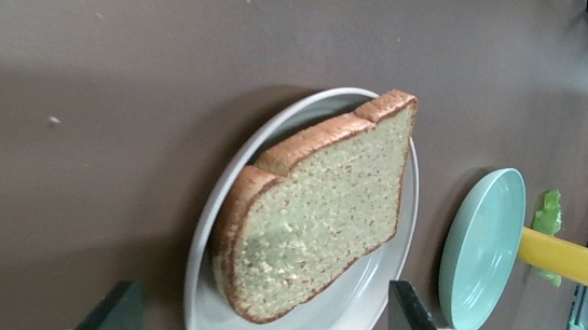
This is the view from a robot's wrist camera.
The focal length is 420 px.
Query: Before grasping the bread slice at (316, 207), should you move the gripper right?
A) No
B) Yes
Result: B
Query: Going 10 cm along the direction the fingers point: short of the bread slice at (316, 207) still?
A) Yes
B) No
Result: B
